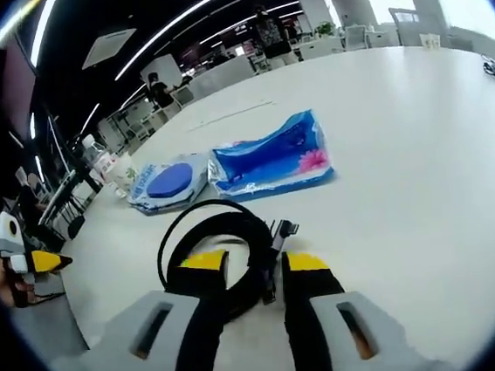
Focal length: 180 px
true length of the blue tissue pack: 13.4 centimeters
